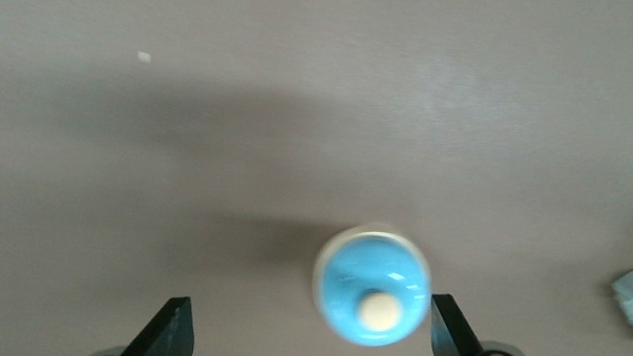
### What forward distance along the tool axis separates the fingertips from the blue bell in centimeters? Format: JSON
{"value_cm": 3.7}

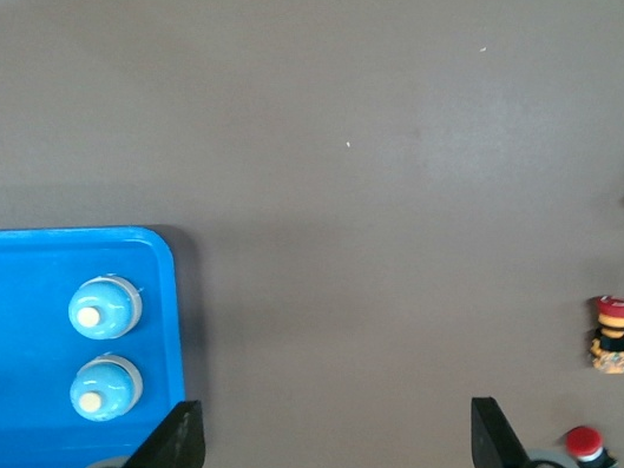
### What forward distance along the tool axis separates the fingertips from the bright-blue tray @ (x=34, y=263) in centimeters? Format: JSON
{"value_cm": 30.4}

